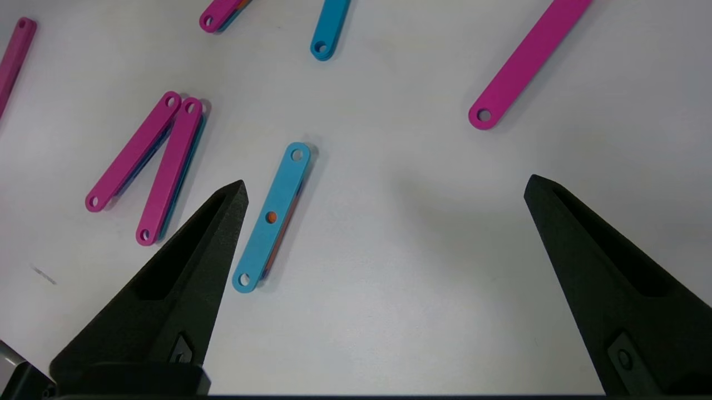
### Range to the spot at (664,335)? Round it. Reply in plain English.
I'd say 7 cm.

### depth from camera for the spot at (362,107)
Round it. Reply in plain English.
Approximately 27 cm.

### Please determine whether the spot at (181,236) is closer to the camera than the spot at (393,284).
yes

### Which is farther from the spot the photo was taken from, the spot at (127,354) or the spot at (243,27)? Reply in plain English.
The spot at (243,27) is the more distant one.

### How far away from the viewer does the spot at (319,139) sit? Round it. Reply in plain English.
That's 28 cm.

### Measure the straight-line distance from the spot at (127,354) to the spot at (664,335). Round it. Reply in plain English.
Somewhere around 10 cm.

